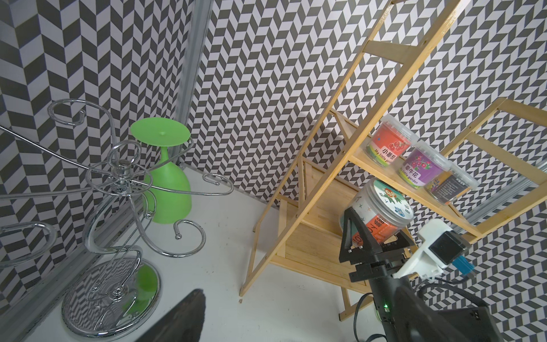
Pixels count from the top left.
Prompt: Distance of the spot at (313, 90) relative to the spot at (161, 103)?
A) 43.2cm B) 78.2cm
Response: A

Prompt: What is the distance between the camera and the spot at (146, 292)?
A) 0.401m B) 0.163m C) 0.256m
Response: A

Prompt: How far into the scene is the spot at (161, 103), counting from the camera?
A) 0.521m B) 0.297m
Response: A

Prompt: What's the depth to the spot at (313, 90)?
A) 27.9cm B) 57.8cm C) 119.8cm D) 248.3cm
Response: B

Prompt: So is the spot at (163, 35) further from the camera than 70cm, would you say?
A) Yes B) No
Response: B

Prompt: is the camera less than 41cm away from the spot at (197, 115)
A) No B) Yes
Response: A

